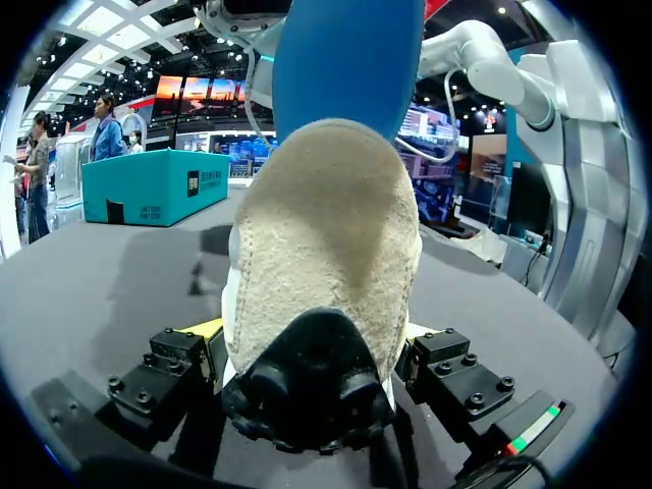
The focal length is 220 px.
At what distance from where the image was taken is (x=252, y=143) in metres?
5.338

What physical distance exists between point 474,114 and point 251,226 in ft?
21.530

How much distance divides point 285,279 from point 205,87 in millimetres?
7083

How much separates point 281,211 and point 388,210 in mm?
33

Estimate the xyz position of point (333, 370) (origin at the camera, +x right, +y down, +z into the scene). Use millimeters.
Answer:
(4, 34, 51)

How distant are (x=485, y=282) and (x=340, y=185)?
0.309 m

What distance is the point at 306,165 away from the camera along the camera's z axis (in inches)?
2.49

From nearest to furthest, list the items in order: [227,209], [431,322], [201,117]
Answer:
[431,322] < [227,209] < [201,117]

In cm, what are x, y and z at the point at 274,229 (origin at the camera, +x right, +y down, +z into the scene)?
(-1.3, -0.4, 6.3)

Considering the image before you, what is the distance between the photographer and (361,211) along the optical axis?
6.4 centimetres

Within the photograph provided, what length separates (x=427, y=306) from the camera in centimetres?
18.8

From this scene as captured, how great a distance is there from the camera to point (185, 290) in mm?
166

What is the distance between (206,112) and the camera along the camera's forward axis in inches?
185.67

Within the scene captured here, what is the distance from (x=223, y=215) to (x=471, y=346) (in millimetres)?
476

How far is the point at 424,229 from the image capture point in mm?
523

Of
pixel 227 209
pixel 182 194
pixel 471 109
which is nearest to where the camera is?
pixel 182 194

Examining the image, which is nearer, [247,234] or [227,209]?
[247,234]

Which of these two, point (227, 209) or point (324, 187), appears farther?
point (227, 209)

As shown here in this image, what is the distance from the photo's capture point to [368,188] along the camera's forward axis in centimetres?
6.4

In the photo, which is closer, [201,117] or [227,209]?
[227,209]

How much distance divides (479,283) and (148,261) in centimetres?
43.6

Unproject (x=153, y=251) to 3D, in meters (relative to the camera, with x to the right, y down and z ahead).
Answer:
(-0.223, 0.010, 0.227)

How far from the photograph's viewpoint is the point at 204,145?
16.626ft
